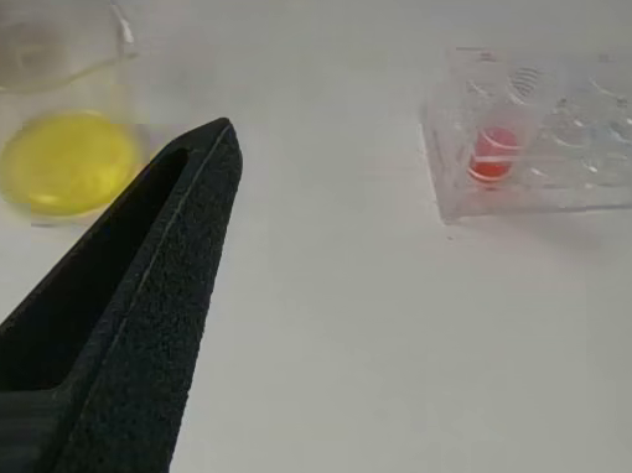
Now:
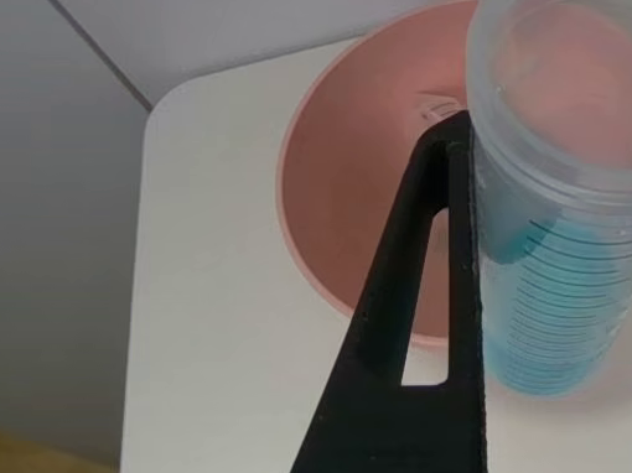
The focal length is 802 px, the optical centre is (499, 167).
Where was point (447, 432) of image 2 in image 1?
on the gripper
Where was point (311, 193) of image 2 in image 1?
out of view
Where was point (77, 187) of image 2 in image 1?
out of view
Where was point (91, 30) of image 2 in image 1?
out of view
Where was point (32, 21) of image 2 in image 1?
out of view
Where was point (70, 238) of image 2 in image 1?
out of view
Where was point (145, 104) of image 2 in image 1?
out of view
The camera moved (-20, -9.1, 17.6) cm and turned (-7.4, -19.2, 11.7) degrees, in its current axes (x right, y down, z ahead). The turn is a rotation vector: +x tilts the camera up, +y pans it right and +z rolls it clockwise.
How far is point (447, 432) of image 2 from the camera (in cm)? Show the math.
Same point in image 1: it moves with the camera, so can't triangulate
Depth ≈ 7.5 cm
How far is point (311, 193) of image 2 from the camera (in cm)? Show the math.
Same point in image 1: out of view, so can't triangulate
Depth ≈ 31.2 cm
